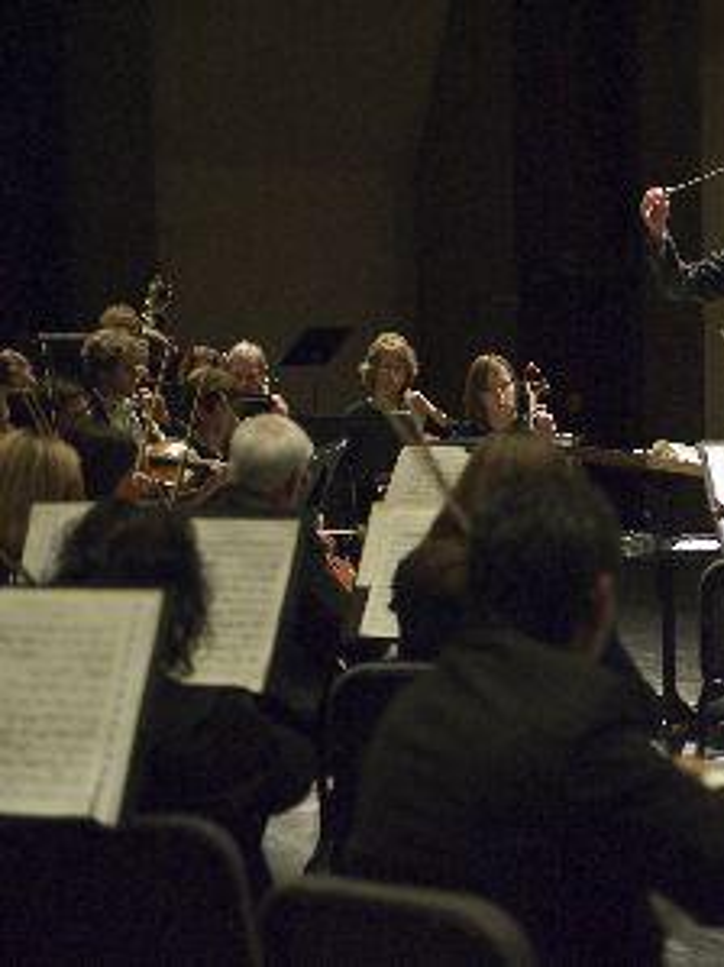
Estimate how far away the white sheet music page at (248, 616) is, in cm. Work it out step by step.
Edges: (245, 518), (237, 687)
True size ≈ 29.1 cm
Size in pixels = √((245 − 237)² + (687 − 518)²) = 169 px
Focal length ≈ 4660 px
Depth = focal length × true size / size in pixels = 4660 × 29.1 / 169 = 802.4 cm
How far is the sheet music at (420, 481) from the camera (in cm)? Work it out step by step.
Edges: (384, 500), (469, 453)
True size ≈ 21.7 cm
Size in pixels = √((469 − 384)² + (500 − 453)²) = 97 px
Depth = focal length × true size / size in pixels = 4660 × 21.7 / 97 = 1042.5 cm
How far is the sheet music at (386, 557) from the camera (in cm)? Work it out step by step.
Edges: (408, 504), (364, 637)
True size ≈ 29.3 cm
Size in pixels = √((408 − 364)² + (637 − 504)²) = 140 px
Depth = focal length × true size / size in pixels = 4660 × 29.3 / 140 = 975.3 cm
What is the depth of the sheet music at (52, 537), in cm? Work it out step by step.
Edges: (82, 501), (35, 584)
True size ≈ 18.0 cm
Size in pixels = √((82 − 35)² + (584 − 501)²) = 95 px
Depth = focal length × true size / size in pixels = 4660 × 18.0 / 95 = 882.9 cm
